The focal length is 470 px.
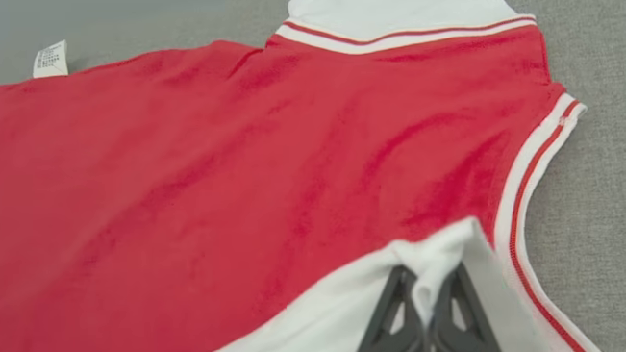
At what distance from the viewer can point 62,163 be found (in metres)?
0.33

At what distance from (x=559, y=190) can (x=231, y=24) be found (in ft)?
0.88

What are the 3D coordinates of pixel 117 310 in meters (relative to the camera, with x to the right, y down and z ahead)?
(-0.098, 0.069, 0.257)

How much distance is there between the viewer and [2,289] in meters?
0.29

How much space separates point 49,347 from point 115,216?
0.07 meters

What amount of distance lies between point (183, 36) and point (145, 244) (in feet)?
0.59

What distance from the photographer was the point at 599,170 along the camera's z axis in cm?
20.5

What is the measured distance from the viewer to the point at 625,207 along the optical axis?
0.626 ft

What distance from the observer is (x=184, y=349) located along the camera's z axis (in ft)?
0.76

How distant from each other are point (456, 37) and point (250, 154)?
5.35 inches

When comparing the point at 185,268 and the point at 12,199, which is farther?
the point at 12,199

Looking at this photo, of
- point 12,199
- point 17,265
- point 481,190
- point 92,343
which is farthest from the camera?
point 12,199

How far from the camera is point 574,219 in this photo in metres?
0.20

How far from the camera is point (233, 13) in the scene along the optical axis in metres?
0.39

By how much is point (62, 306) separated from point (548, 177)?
0.26m

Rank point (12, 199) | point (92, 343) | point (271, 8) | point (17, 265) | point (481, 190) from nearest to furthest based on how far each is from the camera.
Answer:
point (481, 190)
point (92, 343)
point (17, 265)
point (12, 199)
point (271, 8)

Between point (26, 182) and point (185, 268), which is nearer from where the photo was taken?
point (185, 268)

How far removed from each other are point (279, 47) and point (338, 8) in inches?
2.01

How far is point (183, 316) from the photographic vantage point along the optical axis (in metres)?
0.24

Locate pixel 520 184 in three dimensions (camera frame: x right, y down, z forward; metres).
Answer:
(0.095, 0.003, 0.205)

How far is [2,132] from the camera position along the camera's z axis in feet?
1.23

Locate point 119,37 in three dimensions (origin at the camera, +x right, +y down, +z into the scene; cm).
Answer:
(-14.6, -10.6, 41.6)

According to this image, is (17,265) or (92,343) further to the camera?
(17,265)
